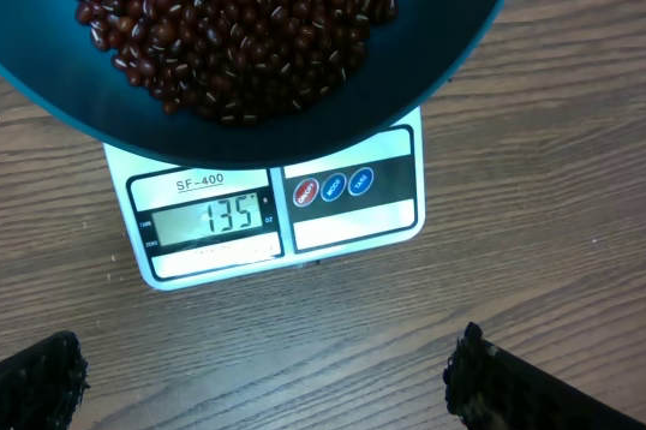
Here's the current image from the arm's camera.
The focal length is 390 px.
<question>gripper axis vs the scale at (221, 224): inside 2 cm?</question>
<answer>No</answer>
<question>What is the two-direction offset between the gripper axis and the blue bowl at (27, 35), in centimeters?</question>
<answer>7.4 cm left, then 7.0 cm up</answer>
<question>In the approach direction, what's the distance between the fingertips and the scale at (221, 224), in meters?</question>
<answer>Approx. 0.103 m</answer>
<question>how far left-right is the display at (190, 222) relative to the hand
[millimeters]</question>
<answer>42 mm left</answer>
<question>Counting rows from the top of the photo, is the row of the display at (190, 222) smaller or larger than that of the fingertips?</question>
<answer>Smaller</answer>
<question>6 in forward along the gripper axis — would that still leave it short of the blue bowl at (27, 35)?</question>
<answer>No</answer>
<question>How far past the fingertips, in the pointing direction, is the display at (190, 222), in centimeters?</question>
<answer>Approx. 10.1 cm</answer>
